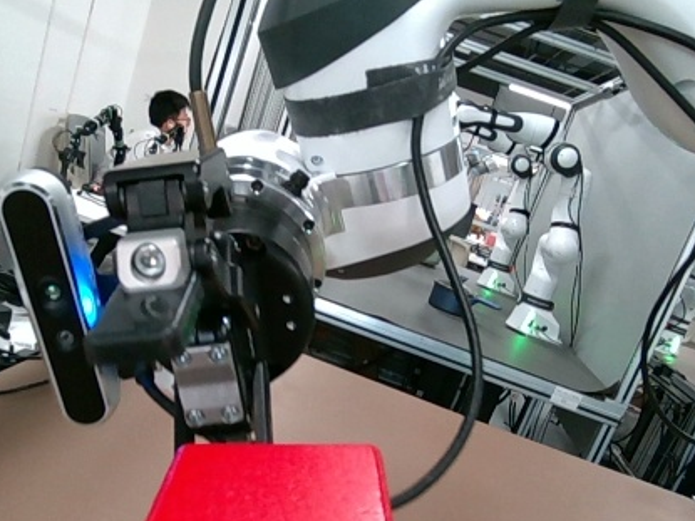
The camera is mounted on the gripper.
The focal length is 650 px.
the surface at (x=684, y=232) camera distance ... 2112 millimetres
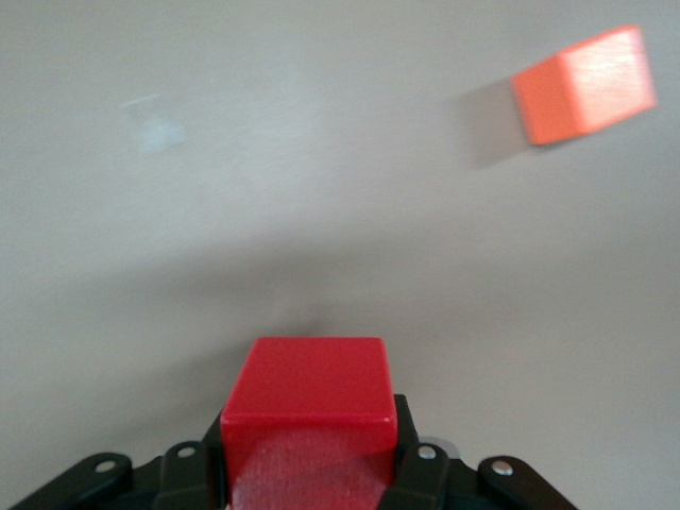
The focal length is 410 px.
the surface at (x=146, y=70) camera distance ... 229 millimetres
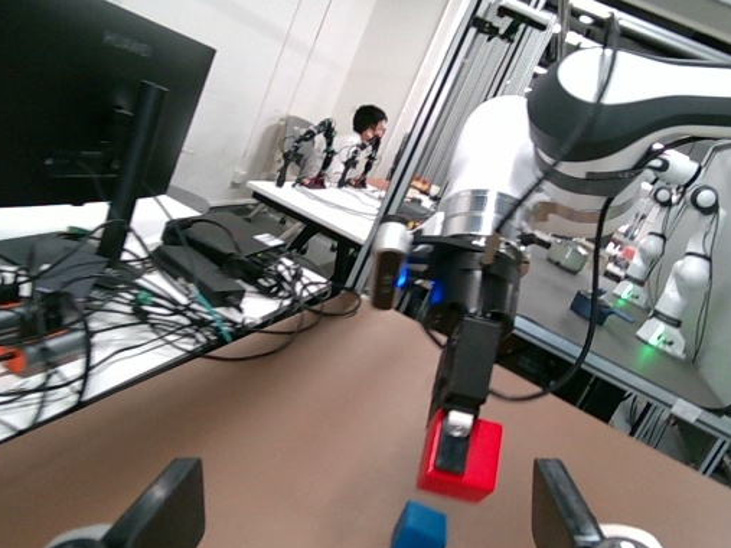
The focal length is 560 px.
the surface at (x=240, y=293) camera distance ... 1098 millimetres
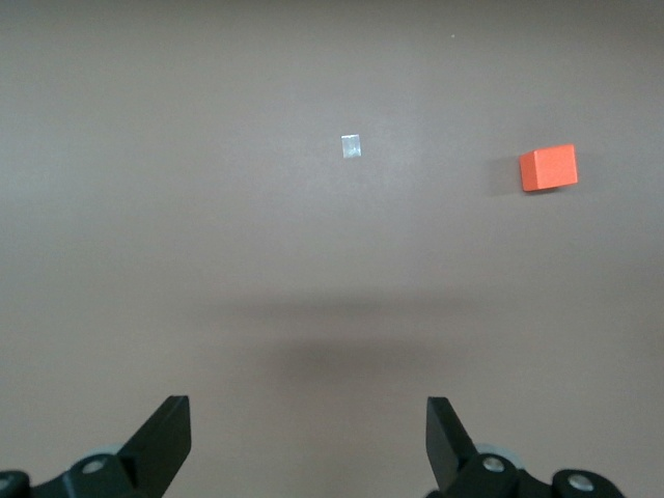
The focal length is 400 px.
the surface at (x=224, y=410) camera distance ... 596 millimetres
